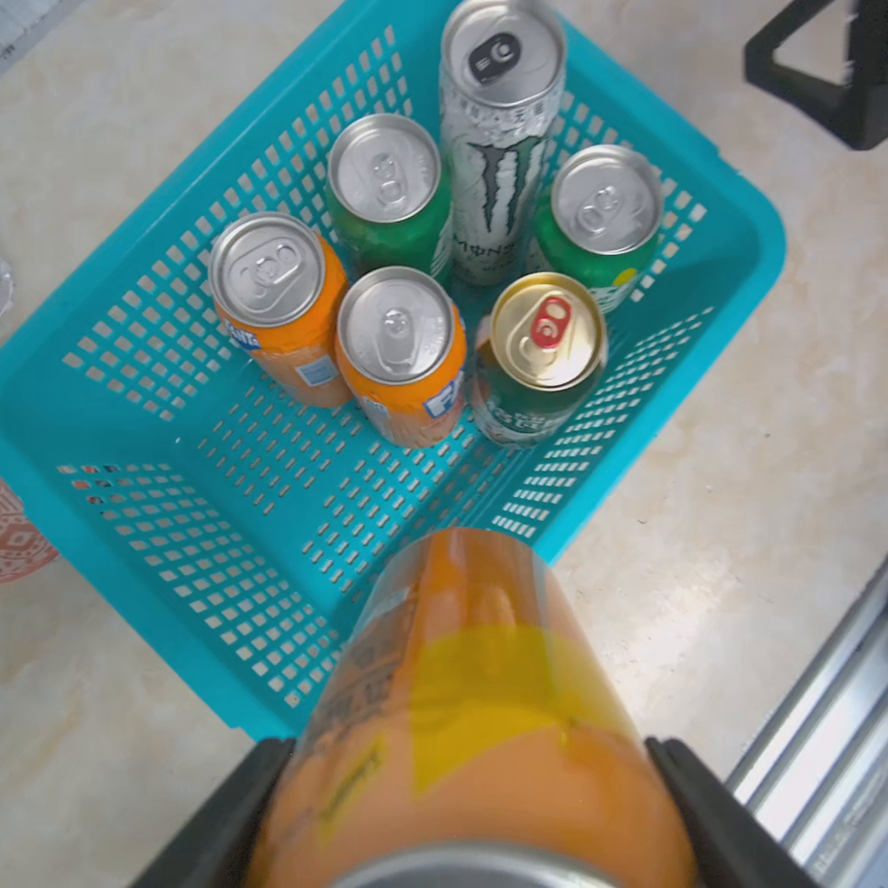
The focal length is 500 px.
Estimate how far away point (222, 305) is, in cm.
22.8
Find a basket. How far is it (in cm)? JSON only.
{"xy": [228, 504], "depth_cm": 32.7}
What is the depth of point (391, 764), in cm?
6.1
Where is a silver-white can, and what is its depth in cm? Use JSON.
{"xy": [505, 38], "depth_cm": 21.5}
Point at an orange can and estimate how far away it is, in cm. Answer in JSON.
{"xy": [277, 272], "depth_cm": 23.1}
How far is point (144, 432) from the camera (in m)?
0.309
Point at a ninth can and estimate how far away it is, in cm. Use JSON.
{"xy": [544, 349], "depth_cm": 23.0}
